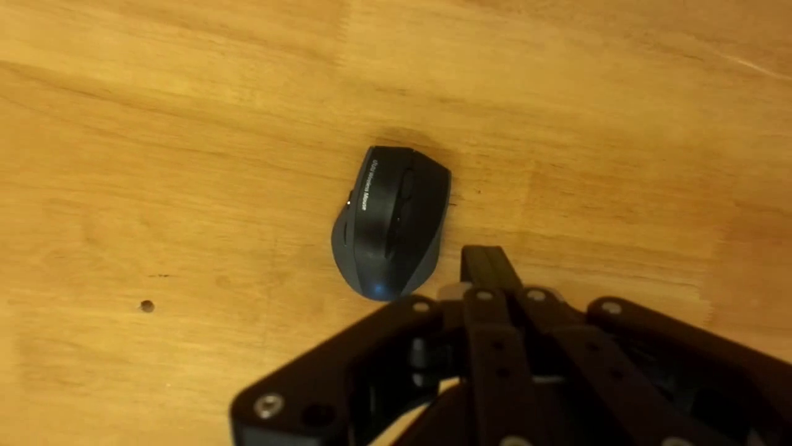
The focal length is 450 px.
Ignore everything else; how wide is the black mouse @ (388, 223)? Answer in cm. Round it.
6 centimeters

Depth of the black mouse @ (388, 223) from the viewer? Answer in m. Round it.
Roughly 0.26 meters from the viewpoint.

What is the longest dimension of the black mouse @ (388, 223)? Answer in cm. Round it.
close to 9 centimeters

